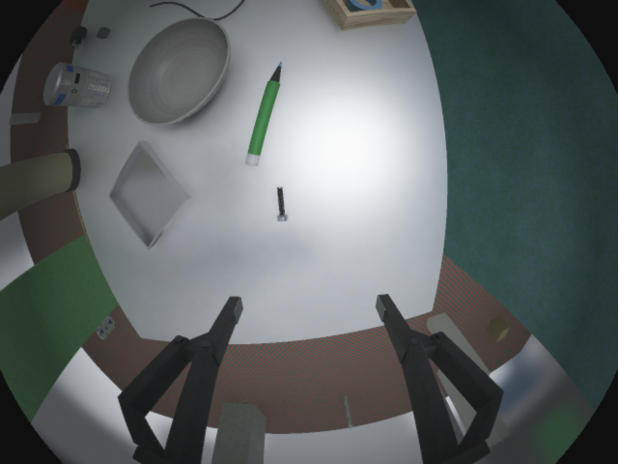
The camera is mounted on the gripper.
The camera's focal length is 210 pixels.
The bolt at 281,206 has a depth from the camera of 10 inches.
The camera's distance to the bowl at 179,71 comes out to 8 inches.
From the look of it, the marker at 264,118 is 9 inches from the camera.
Looking at the surface at 410,275 and the tray at 147,194, what sits nearer the lens is the tray at 147,194.
